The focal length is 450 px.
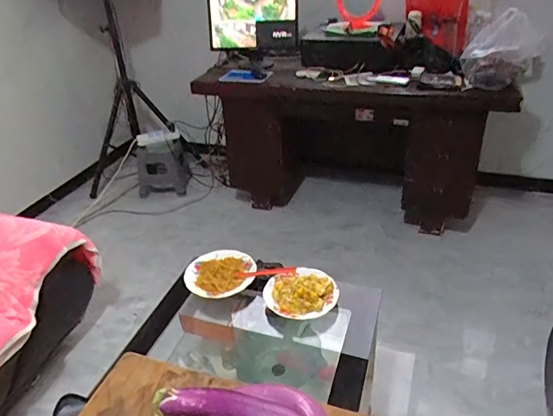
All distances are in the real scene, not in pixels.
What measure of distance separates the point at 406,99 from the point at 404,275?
0.71m

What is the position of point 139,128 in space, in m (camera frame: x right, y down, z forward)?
(-0.836, -0.483, 2.739)

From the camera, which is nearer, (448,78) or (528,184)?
(448,78)

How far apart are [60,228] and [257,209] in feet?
3.43

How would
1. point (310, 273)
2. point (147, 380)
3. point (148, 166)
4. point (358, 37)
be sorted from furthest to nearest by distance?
1. point (148, 166)
2. point (358, 37)
3. point (310, 273)
4. point (147, 380)

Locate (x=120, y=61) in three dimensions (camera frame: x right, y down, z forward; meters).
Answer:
(-0.845, -0.797, 2.438)

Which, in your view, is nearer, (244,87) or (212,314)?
(212,314)

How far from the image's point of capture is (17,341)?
4.333ft

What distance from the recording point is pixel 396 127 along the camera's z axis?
6.524 ft

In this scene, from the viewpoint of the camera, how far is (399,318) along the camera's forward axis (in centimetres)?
173.8

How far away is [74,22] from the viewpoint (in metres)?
2.31

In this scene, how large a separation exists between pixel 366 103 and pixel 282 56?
459mm

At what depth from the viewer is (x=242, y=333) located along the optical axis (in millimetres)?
1294

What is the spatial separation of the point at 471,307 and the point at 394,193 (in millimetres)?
791

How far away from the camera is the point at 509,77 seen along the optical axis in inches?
75.10

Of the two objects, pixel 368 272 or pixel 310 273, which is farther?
pixel 368 272

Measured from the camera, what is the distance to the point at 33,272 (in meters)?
1.41

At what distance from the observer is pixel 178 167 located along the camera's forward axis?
2476mm

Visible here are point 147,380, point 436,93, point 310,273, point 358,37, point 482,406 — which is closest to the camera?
point 147,380

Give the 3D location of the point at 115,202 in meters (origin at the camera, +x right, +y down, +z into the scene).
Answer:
(-0.906, -0.033, 2.528)

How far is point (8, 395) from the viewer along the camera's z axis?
1401 millimetres

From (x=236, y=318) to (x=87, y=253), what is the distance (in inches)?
25.89

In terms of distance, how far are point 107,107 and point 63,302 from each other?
1.40 metres
